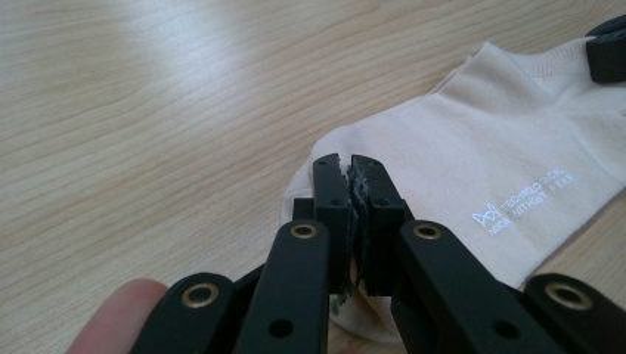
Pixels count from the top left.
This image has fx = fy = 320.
Report the depth value at the sock at x=479, y=139.
=> 5.5 inches
Need depth of the spot at x=541, y=28 from the camera.
=> 8.3 inches
Please tell me the depth of the spot at x=191, y=65 as seen from the camera.
=> 6.8 inches
Give me the depth of the spot at x=360, y=188.
=> 3.5 inches
Say the depth of the spot at x=479, y=86.
=> 6.2 inches
How much is the distance from the spot at x=455, y=74 to the sock at x=479, y=139?
=> 1.8 inches
